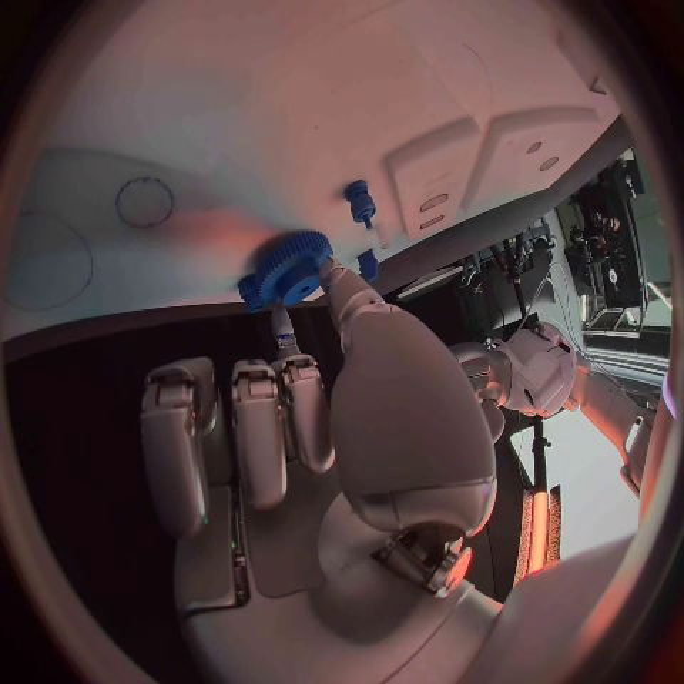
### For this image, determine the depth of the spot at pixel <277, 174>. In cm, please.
6.8 cm.

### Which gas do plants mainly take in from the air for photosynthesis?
Carbon dioxide

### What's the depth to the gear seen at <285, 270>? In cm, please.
12.2 cm.

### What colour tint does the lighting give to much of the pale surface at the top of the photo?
Pinkish red

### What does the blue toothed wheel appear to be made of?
Plastic

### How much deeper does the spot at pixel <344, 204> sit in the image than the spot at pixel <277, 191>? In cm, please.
3.0 cm.

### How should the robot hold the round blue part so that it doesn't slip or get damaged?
Grip it gently but firmly by opposite sides

